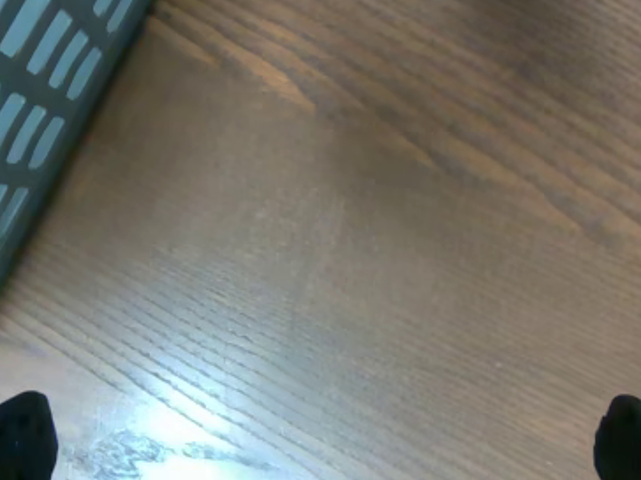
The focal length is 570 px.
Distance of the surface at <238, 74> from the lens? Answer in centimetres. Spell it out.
thirty-one centimetres

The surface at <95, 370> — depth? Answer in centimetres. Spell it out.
thirty-one centimetres

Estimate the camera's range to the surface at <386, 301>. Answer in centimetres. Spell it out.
thirty-one centimetres

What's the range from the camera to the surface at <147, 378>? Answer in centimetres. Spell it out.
thirty-one centimetres

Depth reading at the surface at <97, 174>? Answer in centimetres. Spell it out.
thirty-one centimetres

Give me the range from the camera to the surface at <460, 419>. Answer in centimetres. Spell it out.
thirty-one centimetres

